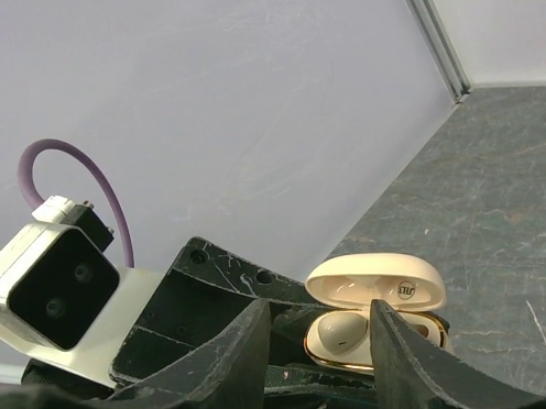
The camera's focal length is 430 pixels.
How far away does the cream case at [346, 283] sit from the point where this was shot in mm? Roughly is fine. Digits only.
161
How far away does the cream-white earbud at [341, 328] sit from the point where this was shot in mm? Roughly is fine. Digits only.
157
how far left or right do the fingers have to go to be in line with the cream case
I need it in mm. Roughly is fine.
10 to the right
